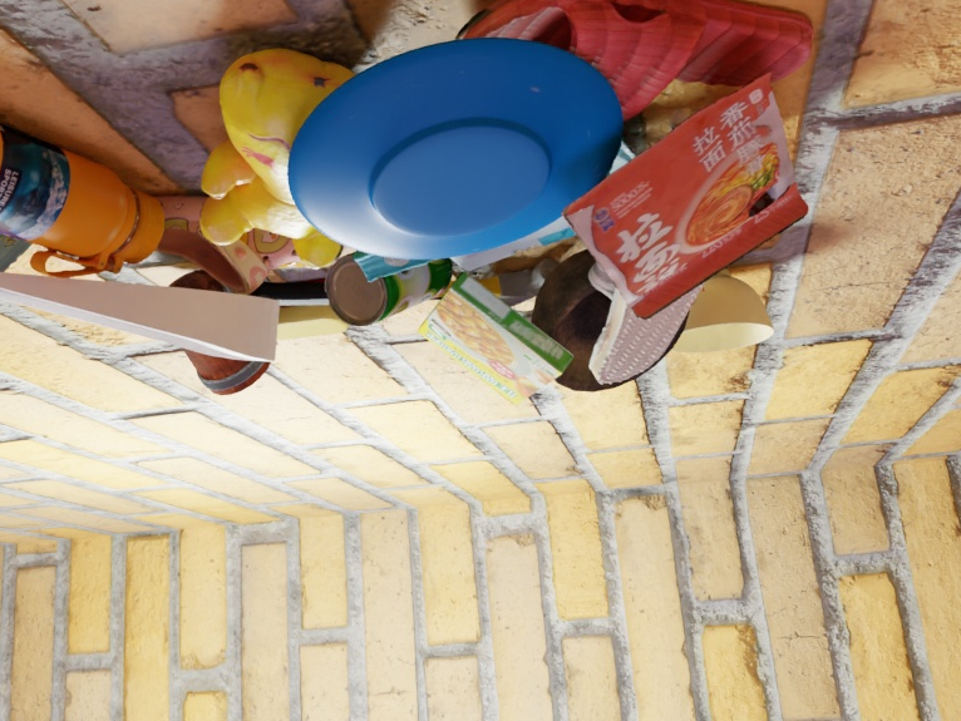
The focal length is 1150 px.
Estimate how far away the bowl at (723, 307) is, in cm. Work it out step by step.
Edges: (680, 335), (773, 334)
Actual span ~ 10.2 cm
Apparent span = sqrt((773 - 680)**2 + (335 - 334)**2) = 93 px
Depth = focal length * actual span / apparent span = 1150 * 10.2 / 93 = 126.1 cm
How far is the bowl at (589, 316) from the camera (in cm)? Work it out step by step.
Edges: (535, 298), (672, 347)
Actual span ~ 14.8 cm
Apparent span = sqrt((672 - 535)**2 + (347 - 298)**2) = 145 px
Depth = focal length * actual span / apparent span = 1150 * 14.8 / 145 = 117.4 cm
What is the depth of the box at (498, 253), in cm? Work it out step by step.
Edges: (359, 266), (635, 154)
Actual span ~ 24.6 cm
Apparent span = sqrt((635 - 359)**2 + (266 - 154)**2) = 298 px
Depth = focal length * actual span / apparent span = 1150 * 24.6 / 298 = 94.9 cm
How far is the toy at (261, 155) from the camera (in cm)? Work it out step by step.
Edges: (315, 57), (301, 261)
Actual span ~ 14.5 cm
Apparent span = sqrt((315 - 301)**2 + (261 - 57)**2) = 204 px
Depth = focal length * actual span / apparent span = 1150 * 14.5 / 204 = 81.7 cm
